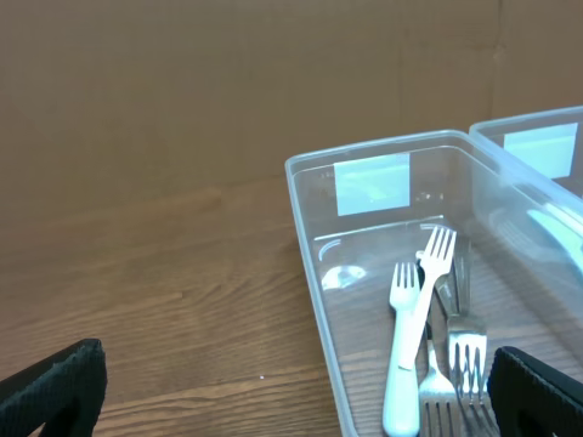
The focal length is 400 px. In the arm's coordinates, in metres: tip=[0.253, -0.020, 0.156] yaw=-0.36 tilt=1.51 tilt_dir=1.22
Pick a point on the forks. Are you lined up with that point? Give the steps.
Forks: at (420, 328)
Where the gripper would land if it went straight down: below the picture
Error right in the picture ≈ 0.073 m
Error up in the picture ≈ 0.150 m
Picture right, in the arm's axes = (cos(yaw), sin(yaw)) = (cos(-0.36), sin(-0.36)) = (0.936, -0.352)
Picture up, in the arm's axes = (-sin(yaw), cos(yaw)) = (0.352, 0.936)
Move = error right × picture right + error up × picture up = 0.073 × (0.936, -0.352) + 0.150 × (0.352, 0.936) = (0.121, 0.115) m
Target = tip + move = (0.253, -0.020) + (0.121, 0.115) = (0.374, 0.095) m
Length of the move = √(0.121² + 0.115²) = 0.167 m
Lined up (within 0.02 m)? 0.167 ≥ 0.02, so no
